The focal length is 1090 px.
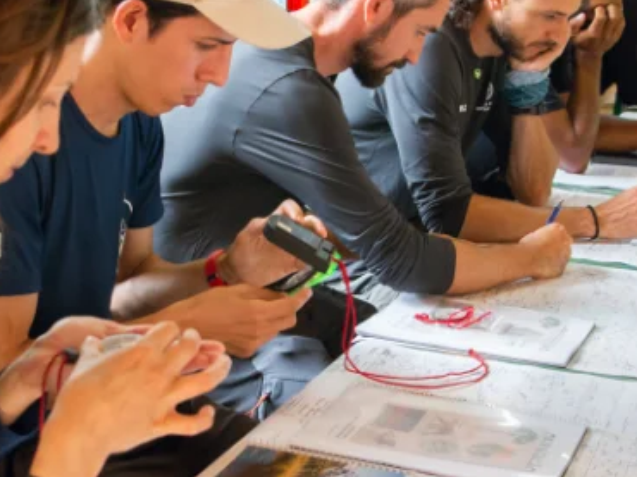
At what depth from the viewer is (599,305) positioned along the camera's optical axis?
1.87 m

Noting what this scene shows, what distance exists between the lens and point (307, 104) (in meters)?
1.83

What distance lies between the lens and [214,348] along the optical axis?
42.1 inches

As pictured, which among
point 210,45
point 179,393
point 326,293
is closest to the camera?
point 179,393

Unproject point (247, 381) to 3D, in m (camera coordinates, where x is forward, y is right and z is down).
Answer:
(1.93, -0.13, 0.26)

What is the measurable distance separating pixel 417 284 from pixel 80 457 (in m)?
1.07

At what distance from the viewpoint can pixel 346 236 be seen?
1.90 meters

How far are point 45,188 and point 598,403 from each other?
79 cm

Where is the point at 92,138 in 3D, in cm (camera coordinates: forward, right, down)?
(152, -32, -14)

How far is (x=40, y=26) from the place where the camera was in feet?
2.64

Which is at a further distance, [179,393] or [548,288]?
[548,288]

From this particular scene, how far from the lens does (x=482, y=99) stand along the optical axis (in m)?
2.59

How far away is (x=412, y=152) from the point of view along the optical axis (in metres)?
2.28

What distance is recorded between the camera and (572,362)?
1.60 m

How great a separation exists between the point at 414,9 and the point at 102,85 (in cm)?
73

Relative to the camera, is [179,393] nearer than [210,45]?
Yes

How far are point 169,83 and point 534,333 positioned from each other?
677 mm

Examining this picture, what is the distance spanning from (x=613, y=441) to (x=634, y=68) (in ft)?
9.77

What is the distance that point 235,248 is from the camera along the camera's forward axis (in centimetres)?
173

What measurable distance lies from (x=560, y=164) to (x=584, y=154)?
0.25 feet

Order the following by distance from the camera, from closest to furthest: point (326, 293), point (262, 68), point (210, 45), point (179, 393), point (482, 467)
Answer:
point (179, 393) < point (482, 467) < point (210, 45) < point (262, 68) < point (326, 293)

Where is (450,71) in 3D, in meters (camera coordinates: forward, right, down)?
(2.31, 0.28, -0.35)

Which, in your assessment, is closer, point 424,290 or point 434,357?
point 434,357
